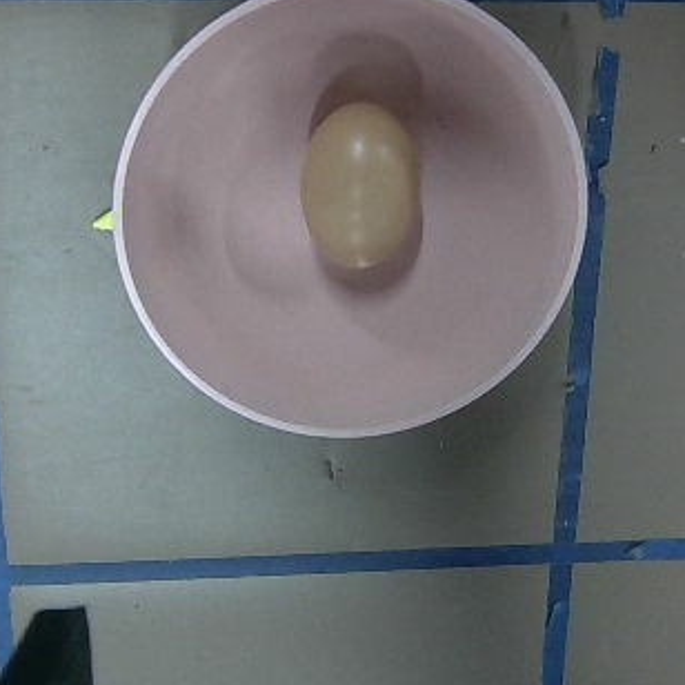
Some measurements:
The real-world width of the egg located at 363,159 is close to 0.041 meters.
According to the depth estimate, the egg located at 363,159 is 0.352 meters from the camera.
